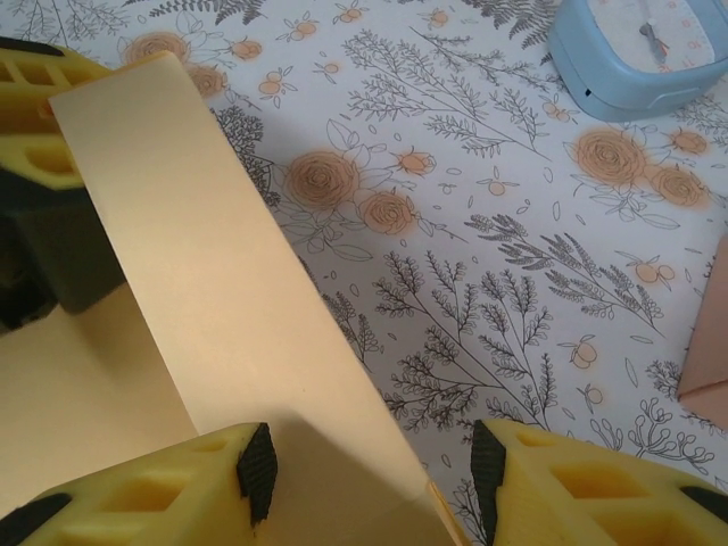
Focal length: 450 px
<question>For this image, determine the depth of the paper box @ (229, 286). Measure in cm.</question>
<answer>I'd estimate 10.8 cm.</answer>
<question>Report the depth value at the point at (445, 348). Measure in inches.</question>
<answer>Approximately 8.2 in.</answer>
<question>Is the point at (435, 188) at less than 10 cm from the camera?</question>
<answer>No</answer>
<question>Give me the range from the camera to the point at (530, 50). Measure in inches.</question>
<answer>Roughly 12.0 in.</answer>
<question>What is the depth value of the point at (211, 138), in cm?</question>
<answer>I'd say 12.3 cm.</answer>
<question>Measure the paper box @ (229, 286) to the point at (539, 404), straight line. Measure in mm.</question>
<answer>154 mm</answer>
